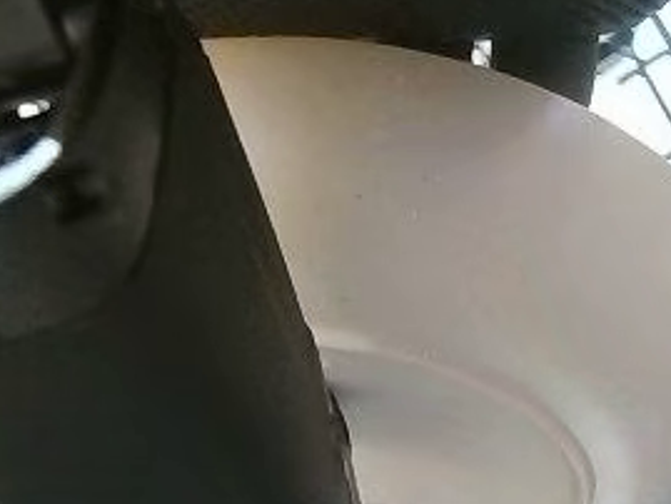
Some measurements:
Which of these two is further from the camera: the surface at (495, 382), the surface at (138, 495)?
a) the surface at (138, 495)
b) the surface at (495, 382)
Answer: b) the surface at (495, 382)
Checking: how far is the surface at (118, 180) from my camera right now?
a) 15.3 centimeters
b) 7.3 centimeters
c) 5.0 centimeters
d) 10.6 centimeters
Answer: c) 5.0 centimeters
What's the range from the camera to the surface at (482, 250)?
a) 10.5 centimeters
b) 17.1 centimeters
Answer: a) 10.5 centimeters
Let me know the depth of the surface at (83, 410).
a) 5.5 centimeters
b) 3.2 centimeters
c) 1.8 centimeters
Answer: a) 5.5 centimeters
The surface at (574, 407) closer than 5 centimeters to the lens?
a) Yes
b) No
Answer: b) No
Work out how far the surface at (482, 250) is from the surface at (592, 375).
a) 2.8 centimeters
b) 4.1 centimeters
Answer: a) 2.8 centimeters
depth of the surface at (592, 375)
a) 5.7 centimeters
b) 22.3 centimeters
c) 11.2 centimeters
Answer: c) 11.2 centimeters
